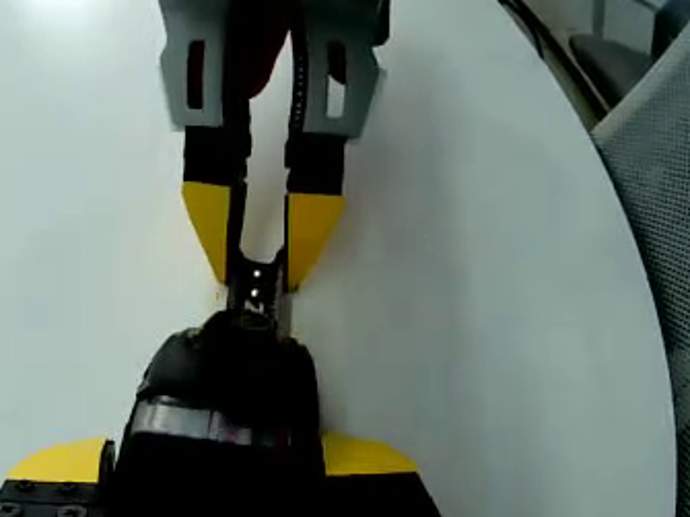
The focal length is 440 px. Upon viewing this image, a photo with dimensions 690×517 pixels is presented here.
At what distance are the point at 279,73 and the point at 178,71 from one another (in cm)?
13.2

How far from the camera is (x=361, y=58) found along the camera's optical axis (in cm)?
14.9

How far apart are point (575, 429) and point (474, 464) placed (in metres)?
0.058

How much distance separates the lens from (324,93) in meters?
0.154

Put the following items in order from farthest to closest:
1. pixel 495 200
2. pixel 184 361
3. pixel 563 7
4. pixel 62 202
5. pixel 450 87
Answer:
pixel 563 7 > pixel 450 87 > pixel 495 200 > pixel 62 202 > pixel 184 361

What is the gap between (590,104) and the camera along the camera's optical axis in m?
1.930

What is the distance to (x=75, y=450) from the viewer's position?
8.7 centimetres

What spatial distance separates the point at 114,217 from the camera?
196 mm

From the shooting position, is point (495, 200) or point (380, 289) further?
point (495, 200)

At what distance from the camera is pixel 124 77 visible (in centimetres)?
25.4

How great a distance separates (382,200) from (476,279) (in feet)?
0.206

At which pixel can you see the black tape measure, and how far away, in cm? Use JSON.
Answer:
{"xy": [221, 415], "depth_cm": 8.8}

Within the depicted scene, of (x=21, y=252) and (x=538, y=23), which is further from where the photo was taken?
(x=538, y=23)

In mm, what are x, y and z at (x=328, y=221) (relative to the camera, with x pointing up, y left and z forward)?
(14, 6, 172)

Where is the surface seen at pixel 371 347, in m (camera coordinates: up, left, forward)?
(-0.037, -0.012, 0.185)

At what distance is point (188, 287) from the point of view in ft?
0.604

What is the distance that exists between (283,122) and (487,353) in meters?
0.167

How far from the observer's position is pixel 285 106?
25.3 centimetres
